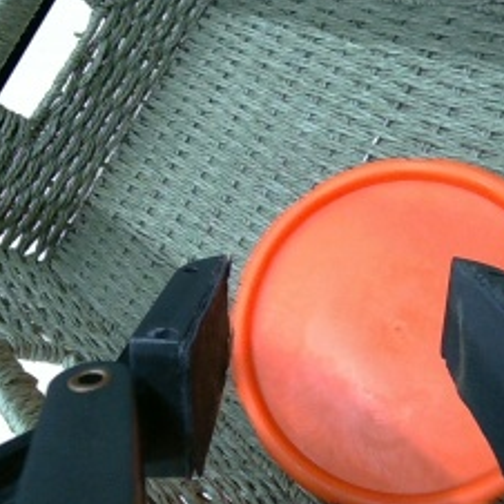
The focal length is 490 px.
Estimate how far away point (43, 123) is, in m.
0.306
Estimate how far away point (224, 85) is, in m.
0.323
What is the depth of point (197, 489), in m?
0.174
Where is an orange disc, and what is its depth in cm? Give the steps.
Pixel: (364, 422)
Edge pixels: (319, 495), (485, 172)
Size in the image = sqrt((485 - 319)**2 + (495 - 172)**2) = 363 px
Actual size ~ 14.8 cm
Depth = focal length * actual size / size in the image = 490 * 14.8 / 363 = 20.0 cm
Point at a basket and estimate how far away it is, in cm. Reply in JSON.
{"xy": [233, 92], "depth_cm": 31.7}
